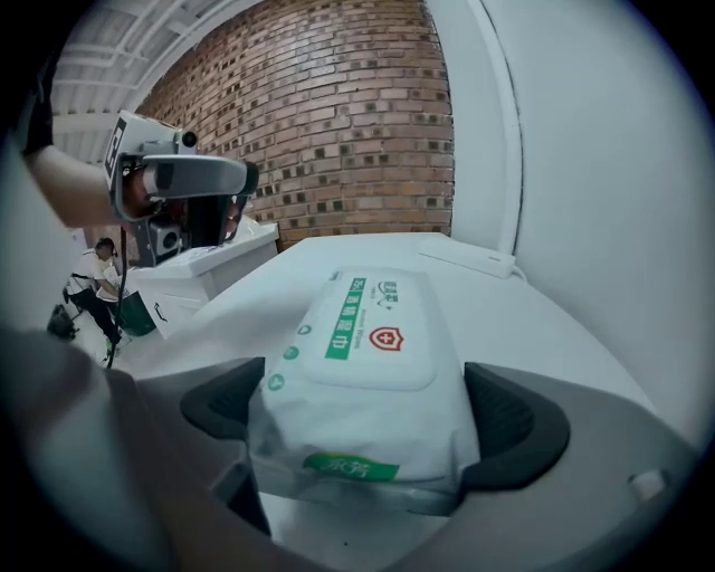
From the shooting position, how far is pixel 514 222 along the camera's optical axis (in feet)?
0.97

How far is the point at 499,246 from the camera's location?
337 mm

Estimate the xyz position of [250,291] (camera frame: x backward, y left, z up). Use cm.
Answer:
(-27.1, 20.6, -2.2)

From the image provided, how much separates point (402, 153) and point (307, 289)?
0.67 m

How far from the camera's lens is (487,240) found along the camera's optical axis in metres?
0.42

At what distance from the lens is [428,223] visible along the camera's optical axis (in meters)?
0.71

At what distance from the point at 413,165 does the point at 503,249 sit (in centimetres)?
50.6

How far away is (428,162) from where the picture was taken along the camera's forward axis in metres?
0.60

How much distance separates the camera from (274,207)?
0.74 metres

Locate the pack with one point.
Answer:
[363,447]

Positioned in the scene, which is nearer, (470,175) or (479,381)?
(479,381)

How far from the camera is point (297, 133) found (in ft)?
1.91

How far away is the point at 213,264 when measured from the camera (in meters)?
0.42

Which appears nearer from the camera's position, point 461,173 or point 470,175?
point 470,175

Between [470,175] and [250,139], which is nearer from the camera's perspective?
[470,175]

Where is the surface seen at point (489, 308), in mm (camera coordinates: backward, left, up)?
(-201, -174, -42)

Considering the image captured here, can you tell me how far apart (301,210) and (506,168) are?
30.80 inches

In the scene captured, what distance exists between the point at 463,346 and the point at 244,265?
0.71 m
